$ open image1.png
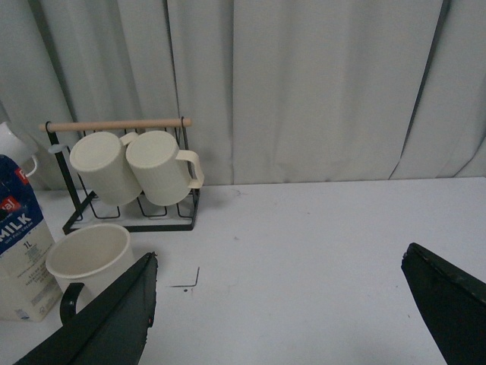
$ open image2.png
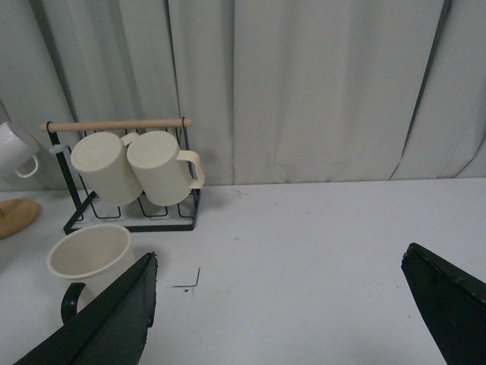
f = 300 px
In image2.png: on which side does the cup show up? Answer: left
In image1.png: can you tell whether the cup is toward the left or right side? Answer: left
